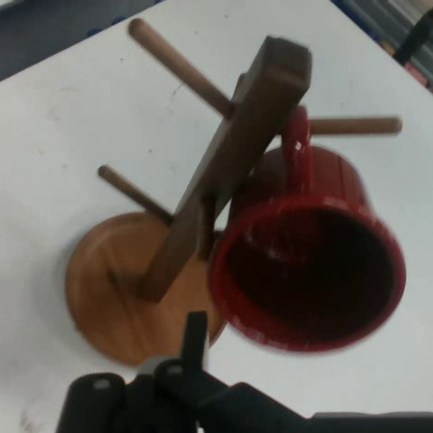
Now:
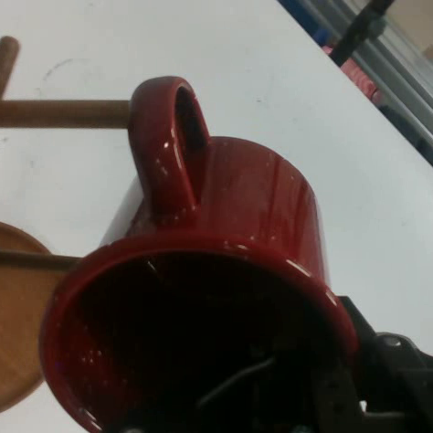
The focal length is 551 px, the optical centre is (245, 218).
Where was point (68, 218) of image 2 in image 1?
hidden
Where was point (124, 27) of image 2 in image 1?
[228, 50]
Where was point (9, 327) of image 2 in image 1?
[184, 297]
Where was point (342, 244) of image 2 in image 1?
[428, 223]
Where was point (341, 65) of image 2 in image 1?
[403, 67]
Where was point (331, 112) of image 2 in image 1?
[405, 110]
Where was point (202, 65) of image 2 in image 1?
hidden
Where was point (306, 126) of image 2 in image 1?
hidden
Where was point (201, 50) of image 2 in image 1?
hidden
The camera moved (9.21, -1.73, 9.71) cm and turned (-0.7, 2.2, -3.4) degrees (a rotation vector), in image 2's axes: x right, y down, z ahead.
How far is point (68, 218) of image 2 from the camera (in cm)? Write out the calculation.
In image 1: hidden, so can't triangulate
Depth ≈ 47.1 cm
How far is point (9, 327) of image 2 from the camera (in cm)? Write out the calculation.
In image 1: (184, 297)
Lens distortion: small
Corrected for the turn = (184, 297) rotated by (0.7, -2.2, 3.4) degrees = (158, 286)
Disparity in x = 158 − 9 = 149 px
Pixels from centre = 158 − 245 = -87 px
Depth = (focal length × move right − pixels from centre × move ahead) ÷ disparity = (551 × 9.21 − (-87) × 9.71) ÷ 149 = (5074.71 − (-844.77)) ÷ 149 = 5919.48 ÷ 149 = 39.7 cm
